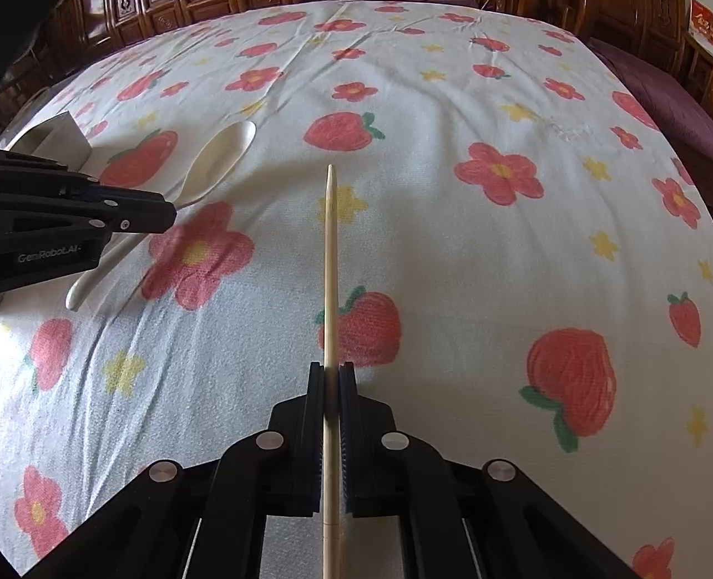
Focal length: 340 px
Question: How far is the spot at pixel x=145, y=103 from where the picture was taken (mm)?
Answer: 289 millimeters

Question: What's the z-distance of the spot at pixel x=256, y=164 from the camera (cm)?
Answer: 20.2 centimeters

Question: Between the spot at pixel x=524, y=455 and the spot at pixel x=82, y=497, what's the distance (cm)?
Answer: 19.8 centimeters

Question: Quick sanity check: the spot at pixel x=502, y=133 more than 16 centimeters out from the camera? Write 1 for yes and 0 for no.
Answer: 1

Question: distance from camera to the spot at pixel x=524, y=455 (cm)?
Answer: 10.9 centimeters

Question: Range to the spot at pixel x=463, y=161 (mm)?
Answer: 191 millimeters

